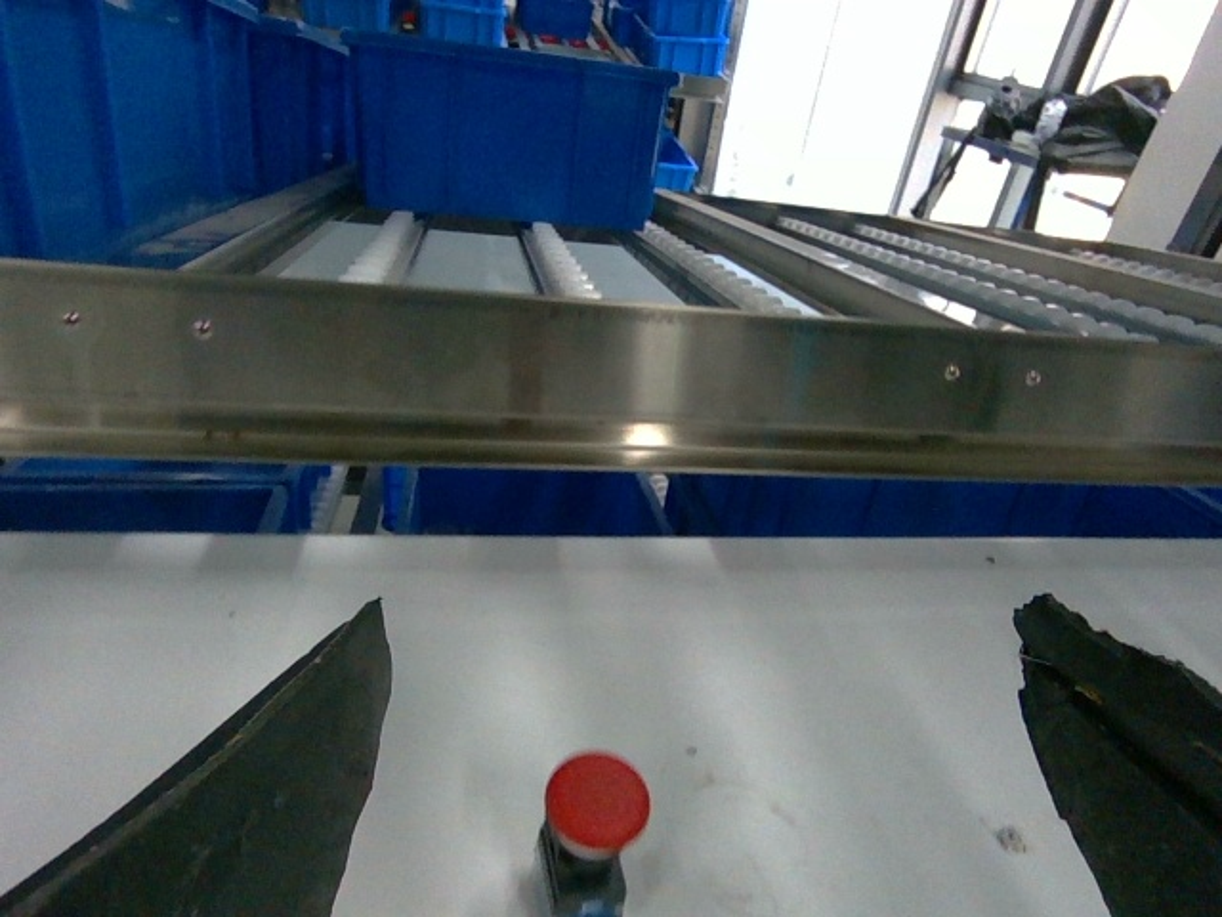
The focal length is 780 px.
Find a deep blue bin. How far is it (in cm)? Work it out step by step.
Location: (461, 148)
Opposite edges: (360, 118), (656, 155)
Apparent size = √((656 - 360)² + (155 - 118)²) = 298 px
Real size ≈ 31.5 cm
Distance from the camera = focal length × real size / apparent size = 780 × 31.5 / 298 = 82.4 cm
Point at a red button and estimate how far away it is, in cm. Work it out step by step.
Location: (596, 797)
Opposite edges: (559, 767), (632, 840)
Apparent size = √((632 - 559)² + (840 - 767)²) = 103 px
Real size ≈ 3.6 cm
Distance from the camera = focal length × real size / apparent size = 780 × 3.6 / 103 = 27.3 cm
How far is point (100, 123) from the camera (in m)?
0.436
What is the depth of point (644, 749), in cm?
38.7
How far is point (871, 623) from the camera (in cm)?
49.2
